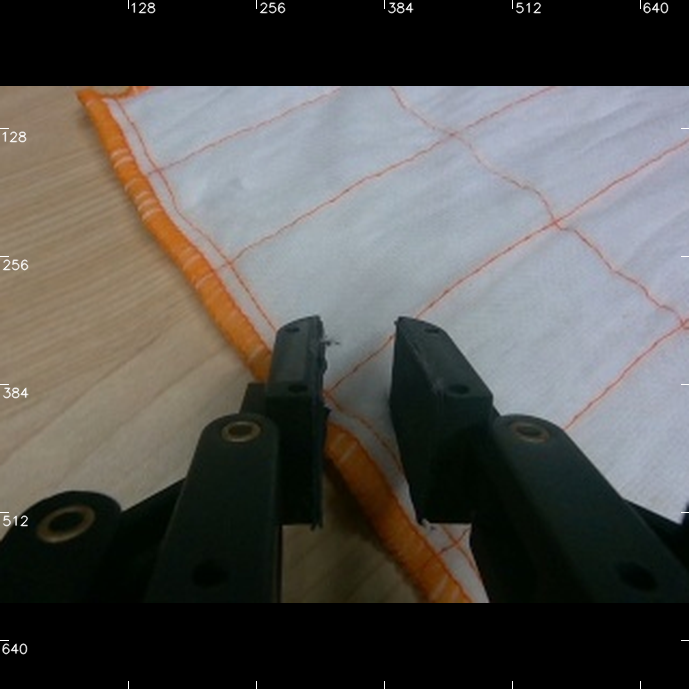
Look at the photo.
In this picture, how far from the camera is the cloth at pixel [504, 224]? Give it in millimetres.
140 mm

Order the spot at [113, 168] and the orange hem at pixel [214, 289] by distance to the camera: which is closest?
the orange hem at pixel [214, 289]

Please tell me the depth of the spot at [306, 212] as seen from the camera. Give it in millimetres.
140 mm

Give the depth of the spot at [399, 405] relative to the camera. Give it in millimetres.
92 mm

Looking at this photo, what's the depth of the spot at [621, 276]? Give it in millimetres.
133 mm

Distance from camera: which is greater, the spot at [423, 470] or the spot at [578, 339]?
the spot at [578, 339]

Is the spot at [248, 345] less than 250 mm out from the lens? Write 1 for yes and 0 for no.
1

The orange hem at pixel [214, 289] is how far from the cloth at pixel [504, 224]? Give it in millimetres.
86 mm

